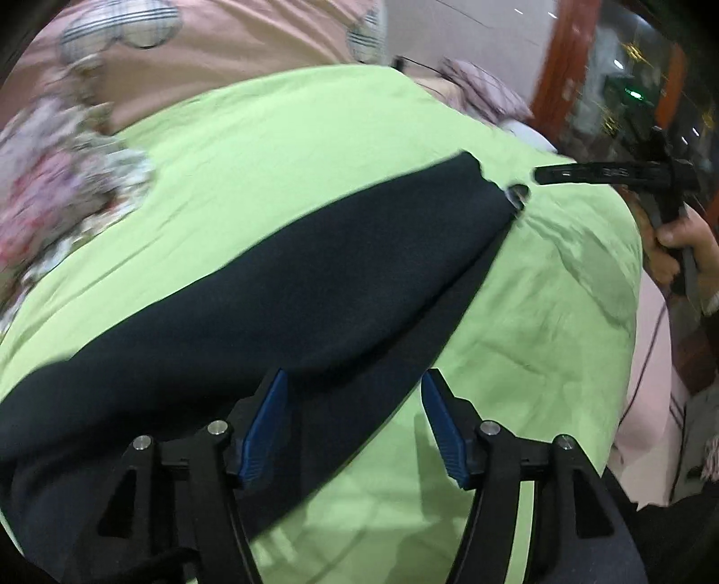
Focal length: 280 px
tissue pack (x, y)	not in the image
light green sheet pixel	(314, 148)
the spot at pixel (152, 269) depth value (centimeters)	21.3
